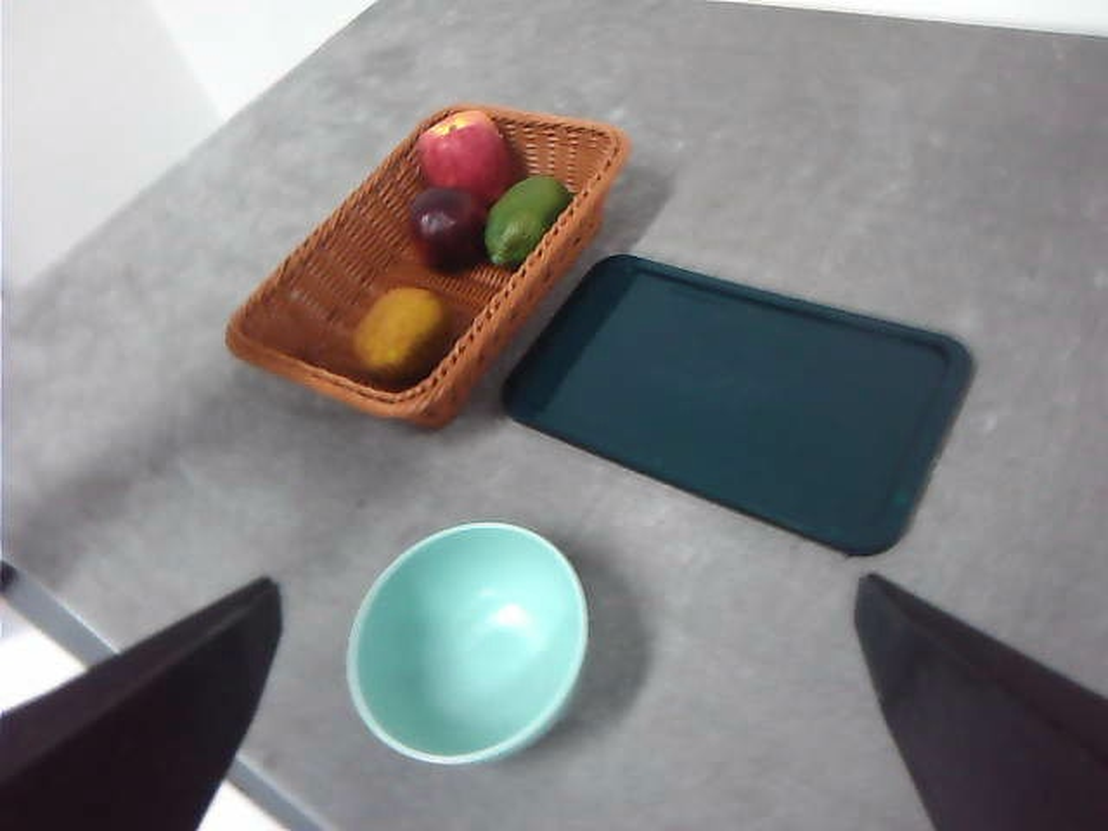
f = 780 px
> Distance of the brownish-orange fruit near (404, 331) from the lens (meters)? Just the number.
0.502
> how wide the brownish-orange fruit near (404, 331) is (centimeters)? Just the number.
5.0
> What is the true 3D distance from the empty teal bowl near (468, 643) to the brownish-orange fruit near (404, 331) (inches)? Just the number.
7.9
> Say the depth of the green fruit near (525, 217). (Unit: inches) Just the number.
21.8
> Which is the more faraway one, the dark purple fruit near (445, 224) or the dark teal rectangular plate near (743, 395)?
dark purple fruit
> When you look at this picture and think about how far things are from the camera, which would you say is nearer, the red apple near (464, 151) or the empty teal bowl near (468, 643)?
empty teal bowl
